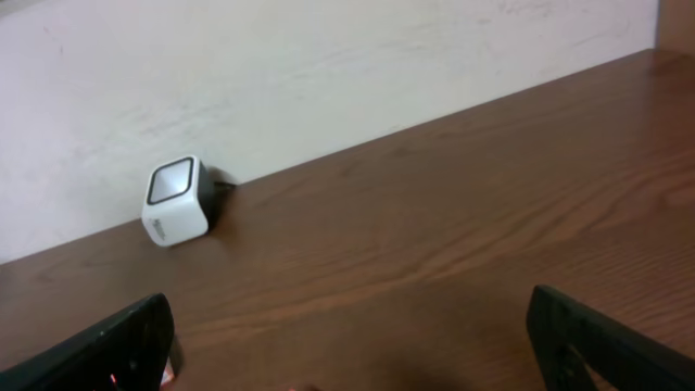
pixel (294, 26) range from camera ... 19.3 in
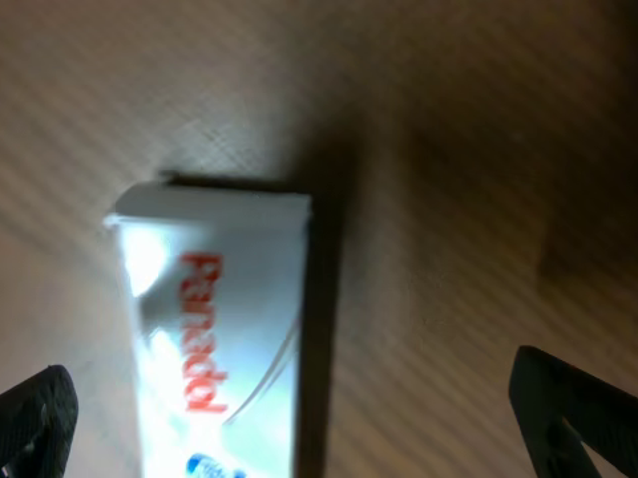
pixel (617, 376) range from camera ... 5.0 in
